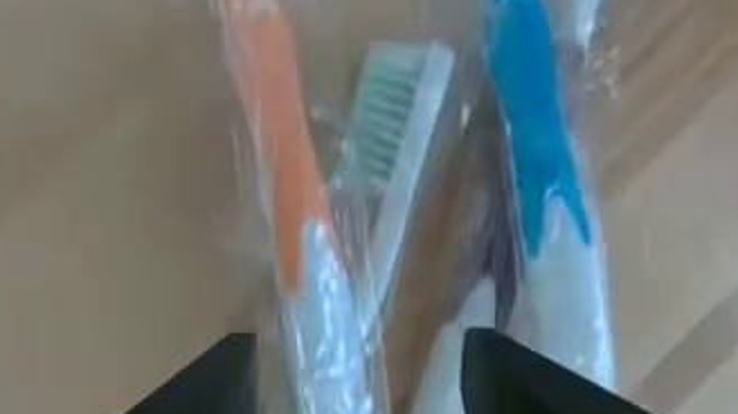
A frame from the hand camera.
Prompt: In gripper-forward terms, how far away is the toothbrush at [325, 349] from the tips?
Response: Looks like 0.032 metres.

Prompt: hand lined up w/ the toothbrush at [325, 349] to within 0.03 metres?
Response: Yes

